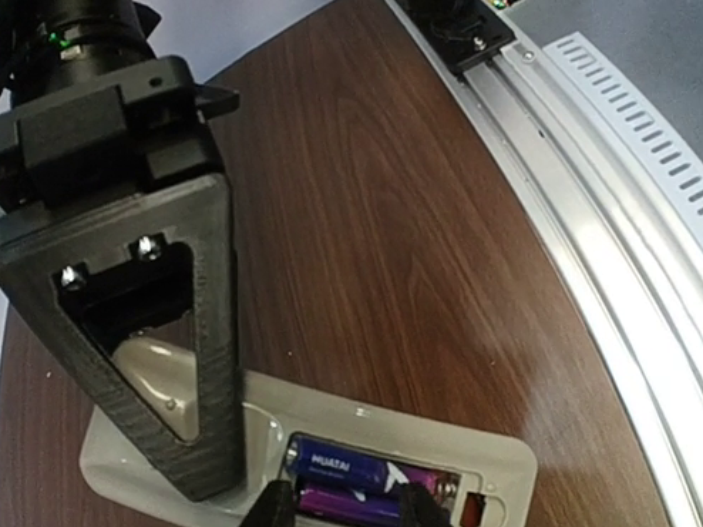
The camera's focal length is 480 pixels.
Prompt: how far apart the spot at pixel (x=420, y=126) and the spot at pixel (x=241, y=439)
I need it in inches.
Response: 12.9 inches.

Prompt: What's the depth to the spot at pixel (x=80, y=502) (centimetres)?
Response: 38.3 centimetres.

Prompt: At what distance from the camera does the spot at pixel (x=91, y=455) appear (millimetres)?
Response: 109 millimetres.

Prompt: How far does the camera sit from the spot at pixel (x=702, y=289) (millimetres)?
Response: 232 millimetres.

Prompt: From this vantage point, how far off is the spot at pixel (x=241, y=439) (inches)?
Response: 4.4 inches.

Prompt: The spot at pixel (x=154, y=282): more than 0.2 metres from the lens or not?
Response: No.

